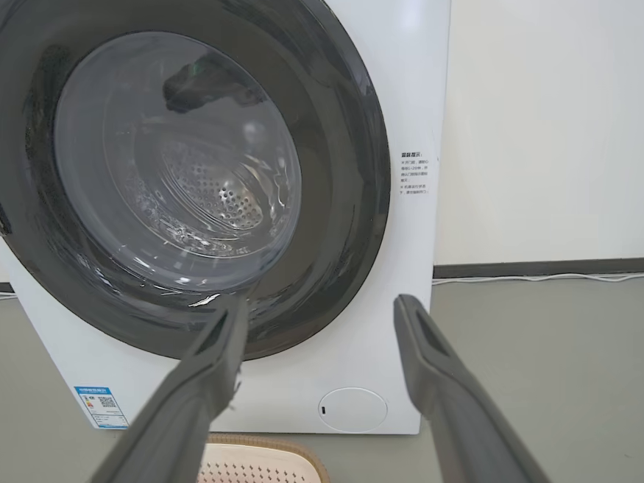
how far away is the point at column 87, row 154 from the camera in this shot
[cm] 42.2
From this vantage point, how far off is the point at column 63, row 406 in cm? 73.2
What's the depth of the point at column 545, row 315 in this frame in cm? 82.1
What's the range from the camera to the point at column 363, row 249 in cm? 38.8
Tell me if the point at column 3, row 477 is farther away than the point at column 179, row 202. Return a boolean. True
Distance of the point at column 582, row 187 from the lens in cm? 82.1
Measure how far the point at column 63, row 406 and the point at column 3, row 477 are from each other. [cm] 15.4
